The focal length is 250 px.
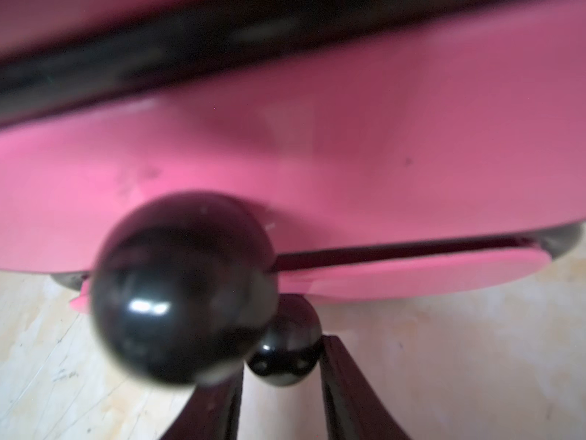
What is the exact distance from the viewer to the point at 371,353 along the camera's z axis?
119mm

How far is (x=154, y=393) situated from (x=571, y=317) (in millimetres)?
198

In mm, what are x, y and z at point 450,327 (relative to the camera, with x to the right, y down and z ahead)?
(71, 46, 118)

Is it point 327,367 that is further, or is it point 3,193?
point 327,367

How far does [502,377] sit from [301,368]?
0.086 meters

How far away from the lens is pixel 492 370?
109 mm

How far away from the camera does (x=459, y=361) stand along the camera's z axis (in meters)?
0.112

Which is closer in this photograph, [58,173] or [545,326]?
[58,173]

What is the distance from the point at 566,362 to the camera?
0.349 feet

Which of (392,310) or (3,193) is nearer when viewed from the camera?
(3,193)

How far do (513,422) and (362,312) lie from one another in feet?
0.208

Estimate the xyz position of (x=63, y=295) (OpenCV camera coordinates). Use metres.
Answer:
(-0.161, 0.049, 0.163)

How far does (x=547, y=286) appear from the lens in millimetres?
118

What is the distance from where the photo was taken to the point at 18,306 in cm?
16.6

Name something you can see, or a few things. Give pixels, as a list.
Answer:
- bottom knob (290,335)

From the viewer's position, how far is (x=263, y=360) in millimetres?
85

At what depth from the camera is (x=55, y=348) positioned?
0.485ft

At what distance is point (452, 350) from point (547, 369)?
0.033 metres
